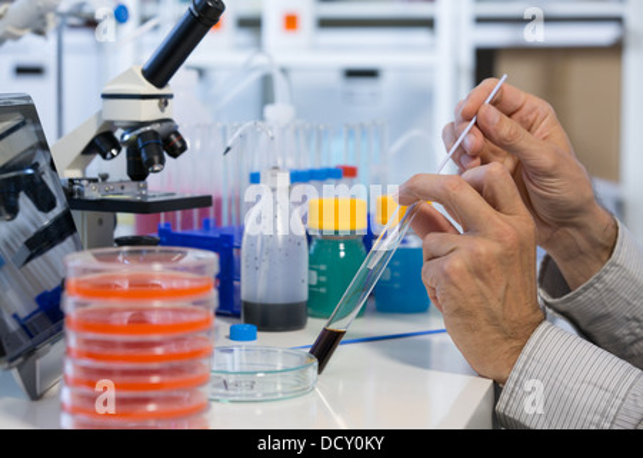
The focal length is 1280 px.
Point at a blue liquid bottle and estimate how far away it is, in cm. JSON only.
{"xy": [400, 271], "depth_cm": 118.3}
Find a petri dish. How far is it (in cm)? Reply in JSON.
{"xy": [260, 374], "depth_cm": 89.9}
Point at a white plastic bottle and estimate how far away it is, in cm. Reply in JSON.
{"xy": [275, 261], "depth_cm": 108.5}
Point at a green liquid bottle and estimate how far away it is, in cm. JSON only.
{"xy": [333, 251], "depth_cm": 114.2}
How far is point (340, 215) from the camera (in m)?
1.135
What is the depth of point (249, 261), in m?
1.090
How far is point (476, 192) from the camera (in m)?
0.958
